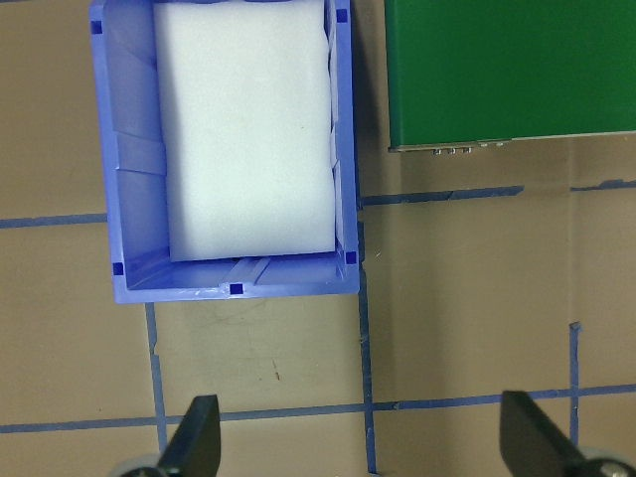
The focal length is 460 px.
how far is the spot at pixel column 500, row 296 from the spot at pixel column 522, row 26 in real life Roughly 28.1 cm.
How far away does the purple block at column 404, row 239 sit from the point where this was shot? Purple block not visible.
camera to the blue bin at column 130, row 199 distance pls Roughly 39.6 cm.
